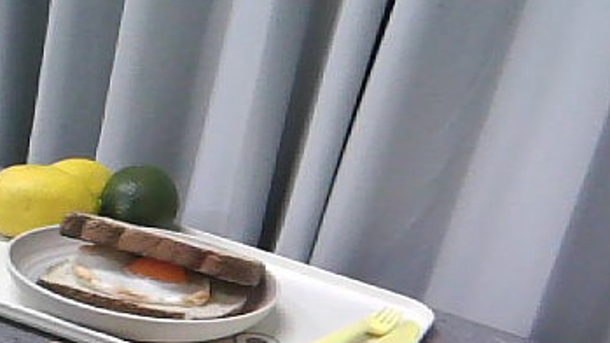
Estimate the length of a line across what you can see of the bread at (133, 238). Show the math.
Actual size ≈ 14.5 cm
Edges: (64, 219), (262, 275)
Size in pixels = √((262 − 64)² + (275 − 219)²) = 206 px
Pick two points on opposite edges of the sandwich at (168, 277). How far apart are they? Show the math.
Actual size ≈ 13.4 cm
Edges: (72, 254), (252, 298)
Size in pixels = √((252 − 72)² + (298 − 254)²) = 185 px
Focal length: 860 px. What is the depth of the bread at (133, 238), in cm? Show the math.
Depth = focal length × actual size ÷ size in pixels = 860 × 14.5 ÷ 206 = 60.5 cm
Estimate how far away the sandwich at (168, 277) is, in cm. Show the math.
Depth = focal length × actual size ÷ size in pixels = 860 × 13.4 ÷ 185 = 62.3 cm
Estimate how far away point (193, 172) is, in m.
0.890
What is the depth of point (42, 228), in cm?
66.4
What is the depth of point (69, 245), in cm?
67.6
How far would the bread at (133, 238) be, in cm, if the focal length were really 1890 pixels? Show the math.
Depth = focal length × actual size ÷ size in pixels = 1890 × 14.5 ÷ 206 = 133.0 cm
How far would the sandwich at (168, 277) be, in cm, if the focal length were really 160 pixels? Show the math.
Depth = focal length × actual size ÷ size in pixels = 160 × 13.4 ÷ 185 = 11.6 cm
